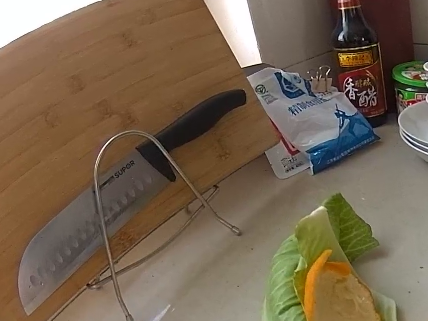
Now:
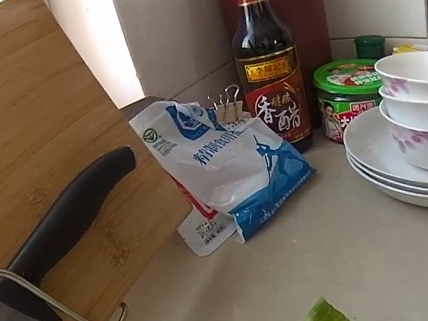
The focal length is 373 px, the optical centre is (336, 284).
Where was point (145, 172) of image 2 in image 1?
[252, 109]
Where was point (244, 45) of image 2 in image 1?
[339, 38]
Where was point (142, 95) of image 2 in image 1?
[259, 61]
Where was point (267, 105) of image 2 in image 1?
[351, 85]
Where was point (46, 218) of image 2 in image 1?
[182, 117]
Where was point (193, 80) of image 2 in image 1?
[301, 59]
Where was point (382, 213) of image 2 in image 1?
[416, 171]
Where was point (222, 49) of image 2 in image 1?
[328, 39]
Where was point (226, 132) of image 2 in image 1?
[316, 98]
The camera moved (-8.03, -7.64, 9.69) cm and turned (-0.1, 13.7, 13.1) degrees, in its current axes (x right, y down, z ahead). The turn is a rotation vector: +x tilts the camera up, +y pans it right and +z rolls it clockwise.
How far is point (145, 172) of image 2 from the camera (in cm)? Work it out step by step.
Match in image 1: (252, 109)
Lens distortion: too large to triangulate
Depth ≈ 24.2 cm
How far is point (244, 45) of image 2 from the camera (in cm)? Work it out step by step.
Match in image 1: (339, 38)
Lens distortion: too large to triangulate
Depth ≈ 31.7 cm
